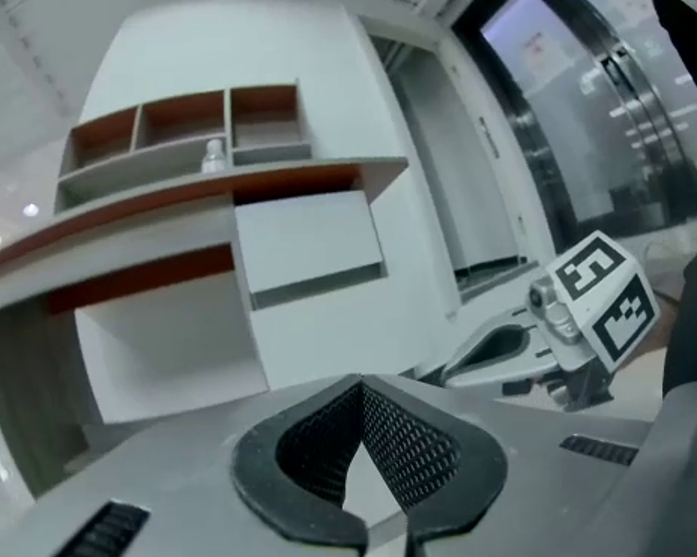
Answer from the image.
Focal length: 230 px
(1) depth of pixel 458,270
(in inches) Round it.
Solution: 83 inches.
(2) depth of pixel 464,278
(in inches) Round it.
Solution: 74 inches.
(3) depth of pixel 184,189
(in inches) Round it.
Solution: 10 inches.
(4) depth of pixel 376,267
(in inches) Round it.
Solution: 14 inches.
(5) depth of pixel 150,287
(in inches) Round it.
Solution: 17 inches.
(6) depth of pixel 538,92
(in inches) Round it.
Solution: 42 inches.
